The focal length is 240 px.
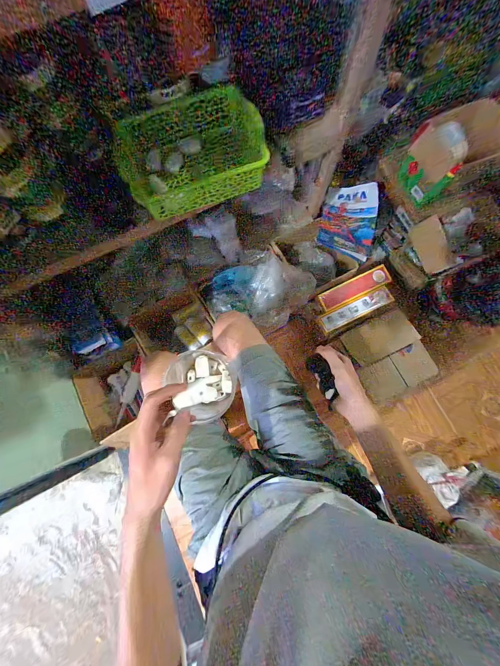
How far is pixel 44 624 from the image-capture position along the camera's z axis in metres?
0.931

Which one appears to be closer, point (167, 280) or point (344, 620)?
point (344, 620)

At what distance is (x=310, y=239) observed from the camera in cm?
92.0

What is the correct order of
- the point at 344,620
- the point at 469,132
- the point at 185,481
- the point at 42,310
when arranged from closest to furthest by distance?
the point at 344,620 < the point at 185,481 < the point at 42,310 < the point at 469,132

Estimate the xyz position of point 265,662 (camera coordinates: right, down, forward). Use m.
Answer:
(0.014, 0.289, 0.213)

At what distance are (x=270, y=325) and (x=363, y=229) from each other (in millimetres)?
503

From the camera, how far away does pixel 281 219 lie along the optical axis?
88.8 centimetres

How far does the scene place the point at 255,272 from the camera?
0.890 m

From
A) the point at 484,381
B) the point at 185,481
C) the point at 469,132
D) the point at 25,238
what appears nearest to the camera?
the point at 185,481

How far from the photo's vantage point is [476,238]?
0.737m

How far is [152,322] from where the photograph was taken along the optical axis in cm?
88.4

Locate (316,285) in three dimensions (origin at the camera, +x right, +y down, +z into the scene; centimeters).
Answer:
(25.8, -18.4, 94.0)

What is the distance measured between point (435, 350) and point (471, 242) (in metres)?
0.488

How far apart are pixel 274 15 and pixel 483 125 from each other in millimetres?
660

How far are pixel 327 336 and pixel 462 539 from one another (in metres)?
0.656

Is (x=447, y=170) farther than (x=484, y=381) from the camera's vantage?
No

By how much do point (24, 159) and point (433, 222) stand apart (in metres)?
1.194

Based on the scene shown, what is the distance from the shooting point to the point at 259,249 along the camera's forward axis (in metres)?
0.898

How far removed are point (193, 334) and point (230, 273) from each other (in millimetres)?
273

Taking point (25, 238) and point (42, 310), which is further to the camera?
point (42, 310)

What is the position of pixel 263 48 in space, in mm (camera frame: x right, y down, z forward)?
(29, -616, 527)

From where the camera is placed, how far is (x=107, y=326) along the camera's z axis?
31.83 inches

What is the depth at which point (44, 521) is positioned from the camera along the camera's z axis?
3.285 feet
